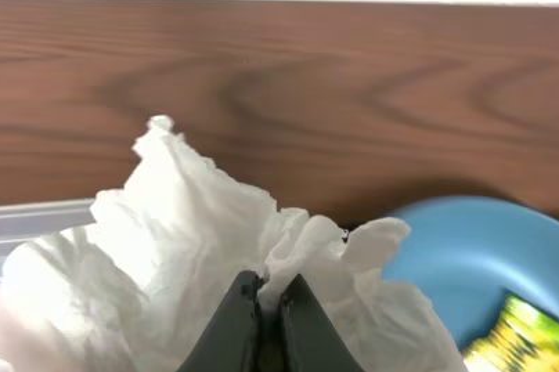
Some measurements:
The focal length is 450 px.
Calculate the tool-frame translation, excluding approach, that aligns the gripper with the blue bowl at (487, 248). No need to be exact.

Right by 14cm; down by 11cm.

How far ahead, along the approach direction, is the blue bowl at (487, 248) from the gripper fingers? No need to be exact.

About 14cm.

